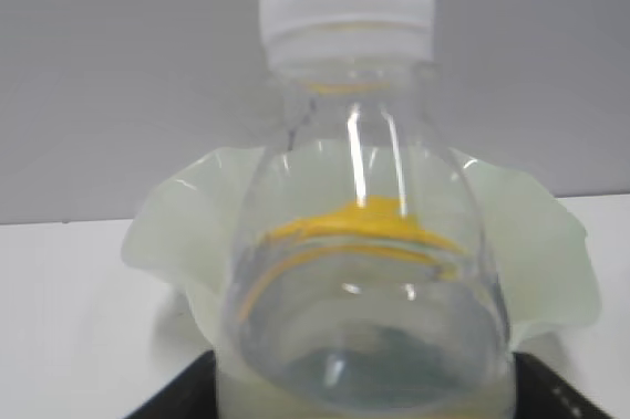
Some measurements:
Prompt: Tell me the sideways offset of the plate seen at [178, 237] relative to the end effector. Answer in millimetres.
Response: 87 millimetres left to line up with the plate seen at [178, 237].

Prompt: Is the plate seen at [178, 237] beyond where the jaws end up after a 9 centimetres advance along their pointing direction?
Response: Yep.

